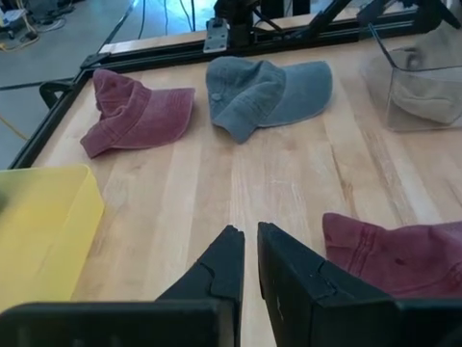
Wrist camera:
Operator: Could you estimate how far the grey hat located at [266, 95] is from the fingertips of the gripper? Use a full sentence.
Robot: The gap between the jaw tips and the grey hat located at [266, 95] is about 39.1 centimetres.
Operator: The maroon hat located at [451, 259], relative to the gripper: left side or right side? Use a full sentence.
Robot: In the photo, the maroon hat located at [451, 259] is found to the right of the gripper.
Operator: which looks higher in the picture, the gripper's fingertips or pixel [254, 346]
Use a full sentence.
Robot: The gripper's fingertips are higher in the picture.
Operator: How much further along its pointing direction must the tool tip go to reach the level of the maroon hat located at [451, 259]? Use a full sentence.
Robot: Measured along the approach axis, the fingertips are short of the maroon hat located at [451, 259] by 11.5 centimetres.
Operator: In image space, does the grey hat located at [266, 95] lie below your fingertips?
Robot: No.
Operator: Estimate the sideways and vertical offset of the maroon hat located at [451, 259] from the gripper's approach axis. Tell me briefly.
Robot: Go 17.8 centimetres to the right and 9.2 centimetres down.
